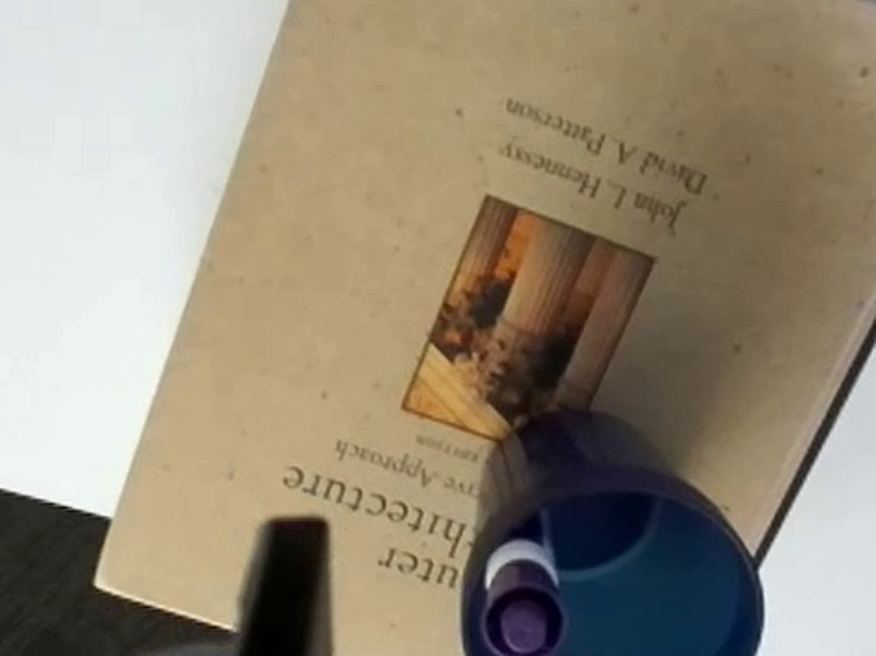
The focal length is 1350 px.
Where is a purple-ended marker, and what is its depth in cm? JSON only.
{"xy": [520, 574], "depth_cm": 30.0}
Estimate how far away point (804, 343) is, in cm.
39.6
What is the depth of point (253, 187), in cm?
37.4
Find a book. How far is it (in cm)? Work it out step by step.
Position in the image: (603, 150)
Edge pixels: (227, 187), (842, 395)
Size in pixels = sqrt((842 - 227)^2 + (395 - 187)^2) = 649 px
True size ≈ 18.9 cm
Distance from the camera = focal length * true size / size in pixels = 1350 * 18.9 / 649 = 39.3 cm
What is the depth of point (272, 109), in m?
0.367
